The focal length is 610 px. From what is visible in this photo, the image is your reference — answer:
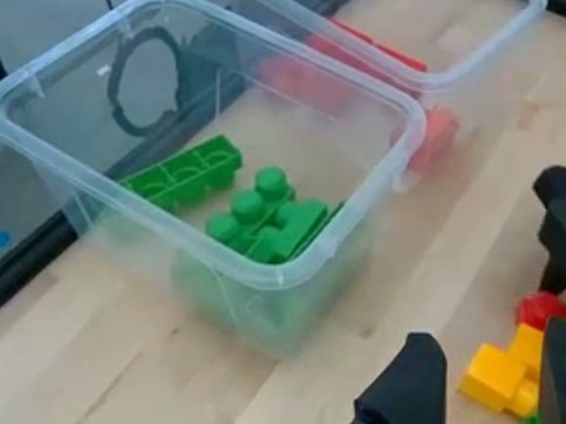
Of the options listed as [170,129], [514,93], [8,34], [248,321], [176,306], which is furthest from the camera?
[8,34]

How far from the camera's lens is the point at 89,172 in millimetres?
390

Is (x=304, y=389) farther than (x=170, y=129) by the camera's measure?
No

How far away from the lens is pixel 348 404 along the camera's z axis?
44.1 cm

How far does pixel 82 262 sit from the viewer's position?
1.732ft

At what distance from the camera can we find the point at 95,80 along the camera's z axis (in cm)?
49.1

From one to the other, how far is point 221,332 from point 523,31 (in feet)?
1.147

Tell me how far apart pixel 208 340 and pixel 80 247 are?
0.469 ft

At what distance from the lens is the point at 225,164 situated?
21.64 inches

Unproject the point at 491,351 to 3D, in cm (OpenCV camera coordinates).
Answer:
(15.4, 10.3, 43.1)

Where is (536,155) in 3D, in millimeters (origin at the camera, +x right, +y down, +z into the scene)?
(260, -59, 606)

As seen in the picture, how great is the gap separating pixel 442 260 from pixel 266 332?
18.2cm

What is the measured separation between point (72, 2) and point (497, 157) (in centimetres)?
212.1

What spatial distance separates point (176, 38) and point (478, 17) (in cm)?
39.4

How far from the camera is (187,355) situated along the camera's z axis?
47.1 centimetres

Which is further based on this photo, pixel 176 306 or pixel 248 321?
pixel 176 306

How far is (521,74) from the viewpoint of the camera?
69.0 cm

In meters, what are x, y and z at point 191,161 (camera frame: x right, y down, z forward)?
(-0.078, -0.043, 0.560)

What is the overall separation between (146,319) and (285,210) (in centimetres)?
14.3

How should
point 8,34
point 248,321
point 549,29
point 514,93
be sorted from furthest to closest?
point 8,34 > point 549,29 > point 514,93 > point 248,321

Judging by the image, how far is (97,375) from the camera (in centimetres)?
46.3

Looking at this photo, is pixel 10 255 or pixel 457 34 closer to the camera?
pixel 10 255

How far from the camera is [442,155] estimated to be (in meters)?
0.595
